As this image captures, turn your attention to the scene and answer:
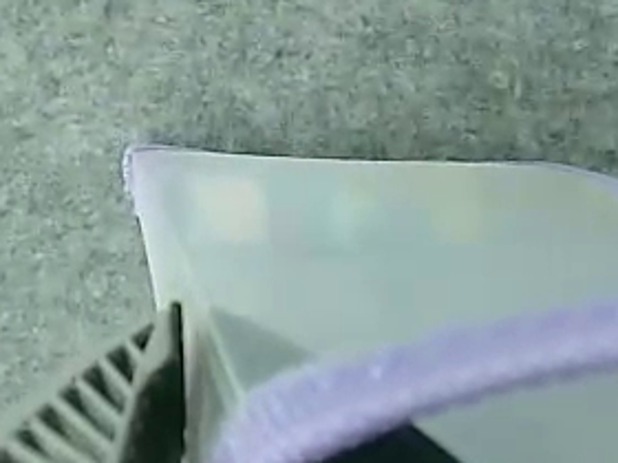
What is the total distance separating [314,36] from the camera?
315 millimetres

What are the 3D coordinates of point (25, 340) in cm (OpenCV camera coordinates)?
(-8.1, 3.1, 28.4)

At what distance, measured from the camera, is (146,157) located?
299 millimetres

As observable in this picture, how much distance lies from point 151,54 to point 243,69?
3.0cm

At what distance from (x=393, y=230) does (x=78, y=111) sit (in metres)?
0.103

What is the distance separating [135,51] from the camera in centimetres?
30.8

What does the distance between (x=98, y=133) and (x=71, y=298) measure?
0.169 ft

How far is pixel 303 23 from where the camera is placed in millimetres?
315

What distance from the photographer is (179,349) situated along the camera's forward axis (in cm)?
13.5

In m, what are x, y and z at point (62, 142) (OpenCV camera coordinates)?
(-0.075, -0.027, 0.299)

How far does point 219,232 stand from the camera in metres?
0.283

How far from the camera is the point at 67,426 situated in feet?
0.364

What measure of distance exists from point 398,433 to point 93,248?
19.5 centimetres

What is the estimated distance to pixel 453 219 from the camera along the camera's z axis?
291mm

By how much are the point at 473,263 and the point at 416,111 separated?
62 millimetres

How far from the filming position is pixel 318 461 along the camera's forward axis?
105 mm

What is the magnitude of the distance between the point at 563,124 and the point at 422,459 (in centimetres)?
22.6

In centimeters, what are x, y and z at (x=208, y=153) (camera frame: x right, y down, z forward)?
(-3.1, -2.4, 30.2)
